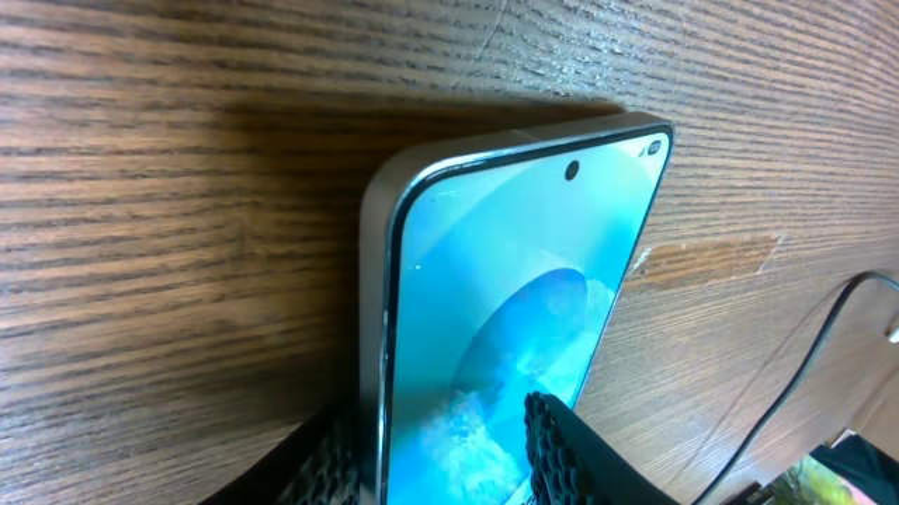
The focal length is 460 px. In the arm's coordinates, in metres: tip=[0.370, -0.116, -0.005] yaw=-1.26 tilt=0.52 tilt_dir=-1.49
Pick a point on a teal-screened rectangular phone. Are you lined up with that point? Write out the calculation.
Teal-screened rectangular phone: pixel (520, 335)
Going straight down, the gripper lands at: (445, 414)
Error right in the image ≈ 0.016 m
Error up in the image ≈ 0.016 m
Image right, in the arm's axes = (cos(yaw), sin(yaw)) = (cos(-1.26), sin(-1.26)) = (0.306, -0.952)
Image up, in the arm's axes = (-sin(yaw), cos(yaw)) = (0.952, 0.306)
Move = error right * image right + error up * image up = 0.016 * (0.306, -0.952) + 0.016 * (0.952, 0.306) = (0.020, -0.010) m
Goal = tip + move = (0.370, -0.116) + (0.020, -0.010) = (0.390, -0.126) m
Distance to move = sqrt(0.020^2 + (-0.010)^2) = 0.022 m
Lined up (within 0.02 m)? 0.022 >= 0.02, so no
